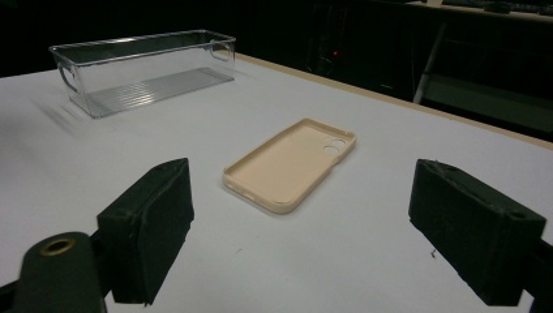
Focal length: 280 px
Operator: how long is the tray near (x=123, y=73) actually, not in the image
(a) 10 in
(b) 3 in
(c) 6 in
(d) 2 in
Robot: a
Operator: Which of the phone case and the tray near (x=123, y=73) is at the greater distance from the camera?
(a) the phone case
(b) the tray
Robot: b
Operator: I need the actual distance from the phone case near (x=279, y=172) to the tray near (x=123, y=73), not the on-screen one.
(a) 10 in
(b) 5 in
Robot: a
